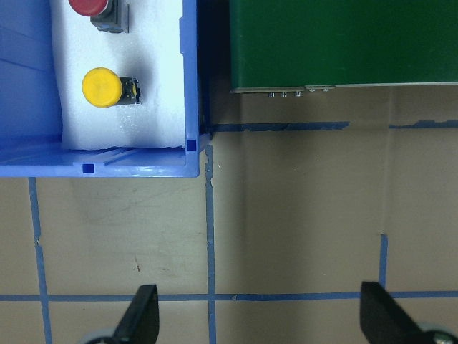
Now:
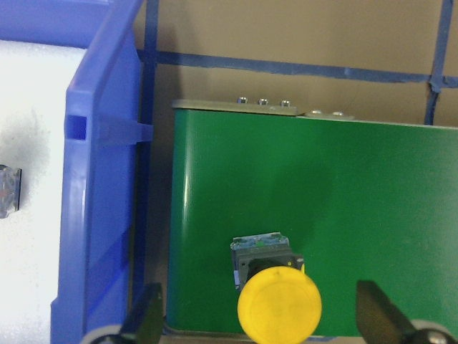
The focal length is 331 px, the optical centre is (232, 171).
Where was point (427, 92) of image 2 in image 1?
out of view
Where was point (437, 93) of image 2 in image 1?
out of view
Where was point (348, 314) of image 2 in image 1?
[352, 70]
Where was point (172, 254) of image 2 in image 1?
[233, 38]
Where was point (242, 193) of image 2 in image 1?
out of view
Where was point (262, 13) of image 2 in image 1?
out of view
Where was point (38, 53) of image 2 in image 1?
out of view
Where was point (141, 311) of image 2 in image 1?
on the gripper
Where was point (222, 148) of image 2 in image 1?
out of view
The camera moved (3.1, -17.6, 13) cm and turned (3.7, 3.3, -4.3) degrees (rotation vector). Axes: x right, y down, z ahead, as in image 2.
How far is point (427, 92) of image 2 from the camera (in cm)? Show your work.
Same point in image 1: out of view, so can't triangulate
Depth by eye ≈ 29.0 cm
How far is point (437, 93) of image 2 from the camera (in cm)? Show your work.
Same point in image 1: out of view, so can't triangulate
Depth by eye ≈ 29.0 cm
